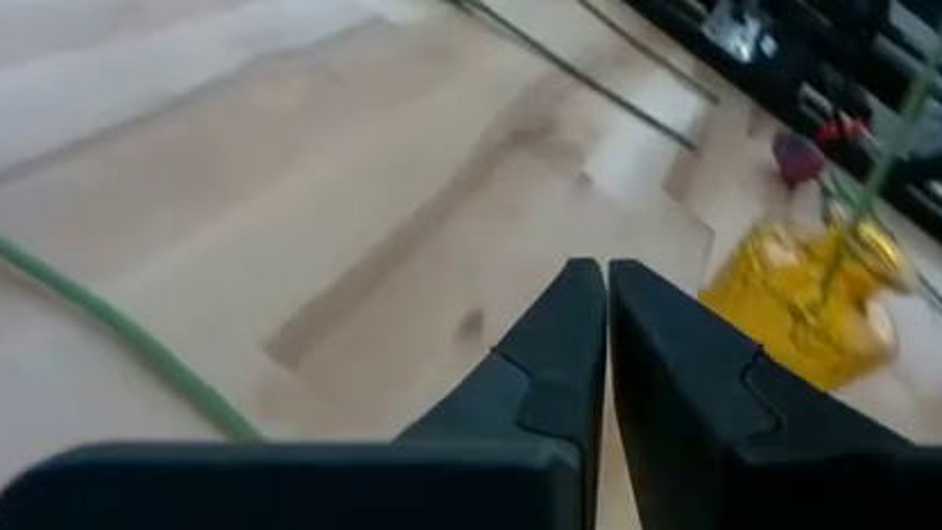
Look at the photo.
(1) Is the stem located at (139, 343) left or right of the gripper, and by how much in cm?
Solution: My estimate is 12.0 cm left.
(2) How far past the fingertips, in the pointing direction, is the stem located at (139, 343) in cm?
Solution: About 7.3 cm.
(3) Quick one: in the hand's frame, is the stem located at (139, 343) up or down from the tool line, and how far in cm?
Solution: You need 6.0 cm down.
